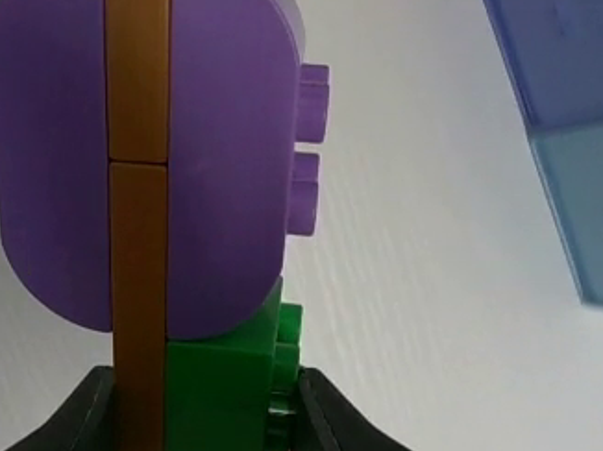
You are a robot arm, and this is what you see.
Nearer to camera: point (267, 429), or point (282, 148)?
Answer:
point (282, 148)
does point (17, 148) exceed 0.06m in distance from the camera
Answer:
yes
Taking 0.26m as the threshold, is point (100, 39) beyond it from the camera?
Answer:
no
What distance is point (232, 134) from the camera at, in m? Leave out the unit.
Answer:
0.109
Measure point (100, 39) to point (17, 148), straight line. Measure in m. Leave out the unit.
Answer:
0.022
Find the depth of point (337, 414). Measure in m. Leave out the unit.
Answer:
0.116
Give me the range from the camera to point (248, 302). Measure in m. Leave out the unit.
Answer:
0.120
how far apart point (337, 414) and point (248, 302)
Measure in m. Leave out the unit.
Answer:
0.023
